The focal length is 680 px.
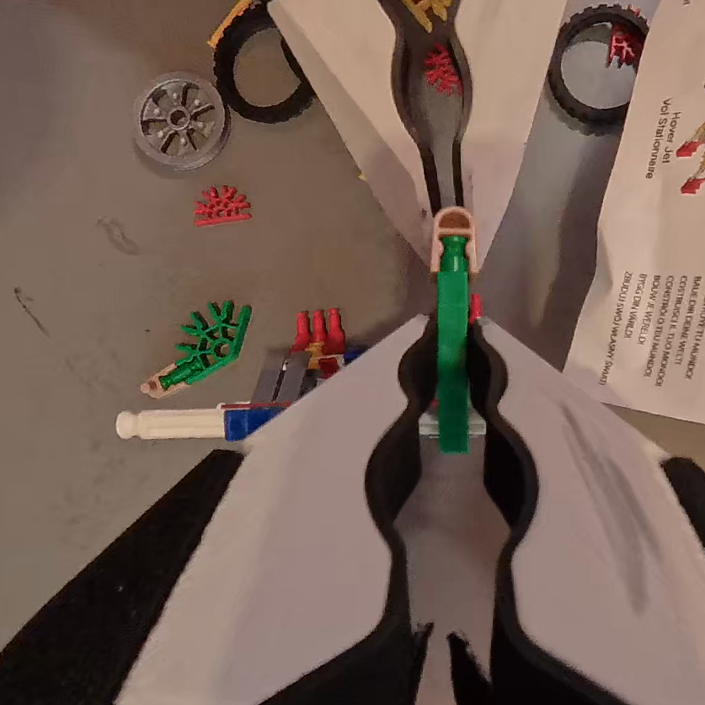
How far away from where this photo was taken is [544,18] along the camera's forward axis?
0.14 m

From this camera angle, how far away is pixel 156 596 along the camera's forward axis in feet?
0.25

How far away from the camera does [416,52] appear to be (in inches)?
11.16

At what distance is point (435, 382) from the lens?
0.13 meters

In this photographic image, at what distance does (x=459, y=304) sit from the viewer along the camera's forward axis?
13.7 cm

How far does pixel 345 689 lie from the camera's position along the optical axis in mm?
66

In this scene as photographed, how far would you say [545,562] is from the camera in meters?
0.07
